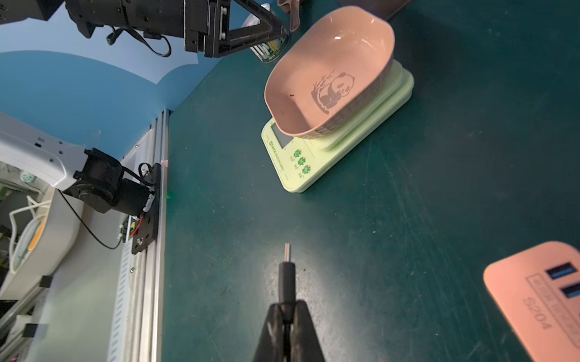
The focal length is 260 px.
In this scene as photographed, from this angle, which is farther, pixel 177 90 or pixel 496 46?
pixel 177 90

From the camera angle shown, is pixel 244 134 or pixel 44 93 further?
pixel 44 93

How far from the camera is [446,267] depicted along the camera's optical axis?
0.21 metres

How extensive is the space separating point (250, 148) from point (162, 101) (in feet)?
1.55

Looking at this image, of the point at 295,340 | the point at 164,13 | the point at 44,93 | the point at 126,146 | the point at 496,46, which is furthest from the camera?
the point at 126,146

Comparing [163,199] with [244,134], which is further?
[163,199]

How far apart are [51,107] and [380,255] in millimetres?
895

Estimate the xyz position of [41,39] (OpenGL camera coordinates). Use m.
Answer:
(-0.585, 0.311, -0.584)

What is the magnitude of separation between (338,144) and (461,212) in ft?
0.43

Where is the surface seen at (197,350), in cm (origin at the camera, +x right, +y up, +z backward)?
(-11.7, -19.8, -32.7)

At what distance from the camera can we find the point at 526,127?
0.712 feet

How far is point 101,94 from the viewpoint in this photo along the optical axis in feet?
2.28

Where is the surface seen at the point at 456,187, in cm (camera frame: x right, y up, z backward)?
(14.3, -0.5, -23.0)

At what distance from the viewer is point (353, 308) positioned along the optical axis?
239mm

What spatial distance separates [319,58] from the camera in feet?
1.13

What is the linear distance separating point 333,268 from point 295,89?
0.22 metres

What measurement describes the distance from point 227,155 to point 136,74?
17.11 inches

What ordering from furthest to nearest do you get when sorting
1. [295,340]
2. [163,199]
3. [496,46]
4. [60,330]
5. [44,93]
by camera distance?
[44,93] > [60,330] > [163,199] > [496,46] > [295,340]

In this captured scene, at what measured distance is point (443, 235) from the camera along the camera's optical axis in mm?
220

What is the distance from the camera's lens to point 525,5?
0.26 m

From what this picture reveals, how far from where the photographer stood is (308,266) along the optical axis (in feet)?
0.92

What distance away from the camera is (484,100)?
244 millimetres

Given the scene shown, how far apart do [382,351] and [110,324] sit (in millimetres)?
495
